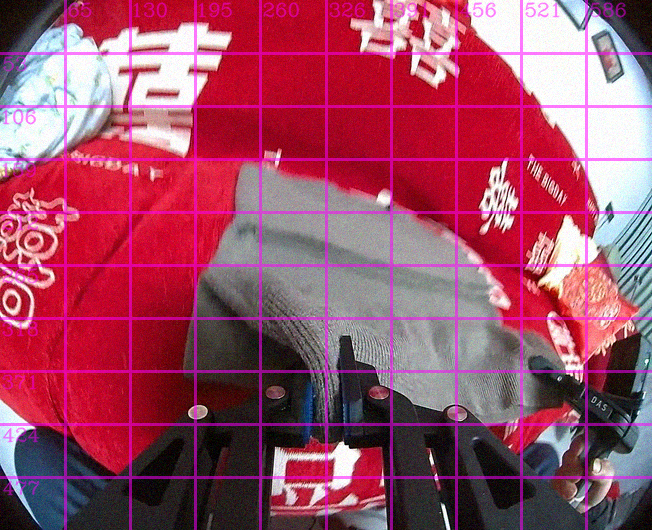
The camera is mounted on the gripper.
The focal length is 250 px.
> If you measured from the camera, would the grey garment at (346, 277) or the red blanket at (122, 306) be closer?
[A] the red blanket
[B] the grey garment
A
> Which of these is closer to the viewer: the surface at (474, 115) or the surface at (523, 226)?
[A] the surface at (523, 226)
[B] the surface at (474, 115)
B
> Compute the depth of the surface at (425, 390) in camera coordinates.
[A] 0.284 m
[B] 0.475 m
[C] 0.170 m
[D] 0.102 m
C
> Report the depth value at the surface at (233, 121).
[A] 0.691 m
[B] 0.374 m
B
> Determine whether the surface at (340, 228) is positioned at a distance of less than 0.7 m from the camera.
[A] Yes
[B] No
A
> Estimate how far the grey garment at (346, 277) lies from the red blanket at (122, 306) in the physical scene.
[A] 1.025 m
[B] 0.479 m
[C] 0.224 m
C
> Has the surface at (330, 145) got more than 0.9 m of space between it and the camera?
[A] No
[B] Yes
A
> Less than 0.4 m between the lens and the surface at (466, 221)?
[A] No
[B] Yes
A
